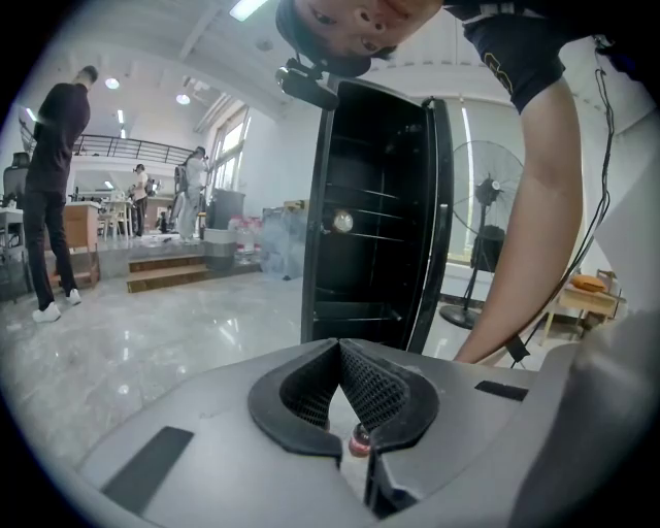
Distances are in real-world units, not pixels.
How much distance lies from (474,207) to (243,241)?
298.0 cm

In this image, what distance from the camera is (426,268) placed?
481 millimetres

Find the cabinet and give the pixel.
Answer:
(371, 227)

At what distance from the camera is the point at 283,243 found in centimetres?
185.1

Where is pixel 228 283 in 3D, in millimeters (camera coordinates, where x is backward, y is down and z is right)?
(-1428, 227, -1093)

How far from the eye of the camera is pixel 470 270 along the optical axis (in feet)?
4.40

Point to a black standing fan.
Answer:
(485,196)

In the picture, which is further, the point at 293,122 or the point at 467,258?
the point at 293,122

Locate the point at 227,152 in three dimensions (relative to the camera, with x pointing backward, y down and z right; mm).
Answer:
(-3117, -2880, -2799)

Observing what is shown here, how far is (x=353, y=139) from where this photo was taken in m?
0.67

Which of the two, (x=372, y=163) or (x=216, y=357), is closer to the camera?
(x=216, y=357)

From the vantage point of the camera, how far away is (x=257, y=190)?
2.67 meters

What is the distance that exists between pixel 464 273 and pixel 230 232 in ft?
8.78

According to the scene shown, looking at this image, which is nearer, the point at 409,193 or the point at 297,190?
the point at 409,193

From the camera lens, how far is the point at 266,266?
199.8 cm

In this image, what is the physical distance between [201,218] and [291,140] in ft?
9.13

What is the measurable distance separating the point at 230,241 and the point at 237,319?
1182 mm

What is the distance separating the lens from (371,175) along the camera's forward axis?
0.71m

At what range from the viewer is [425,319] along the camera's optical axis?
47.6 centimetres
